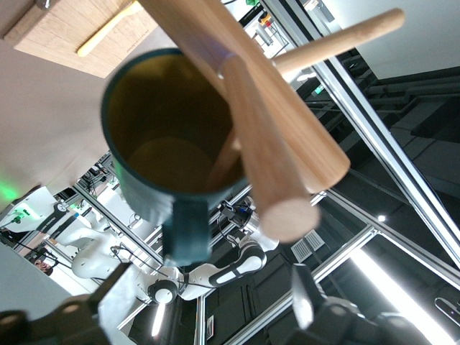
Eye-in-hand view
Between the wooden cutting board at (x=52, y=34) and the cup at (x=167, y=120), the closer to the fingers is the cup.
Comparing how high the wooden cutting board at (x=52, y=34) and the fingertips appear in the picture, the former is higher.
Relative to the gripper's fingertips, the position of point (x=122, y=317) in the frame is lower.
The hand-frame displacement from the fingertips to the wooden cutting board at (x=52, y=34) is 23.6 cm to the left, 23.6 cm up and 23.4 cm forward.
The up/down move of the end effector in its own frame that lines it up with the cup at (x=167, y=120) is 9.5 cm up.
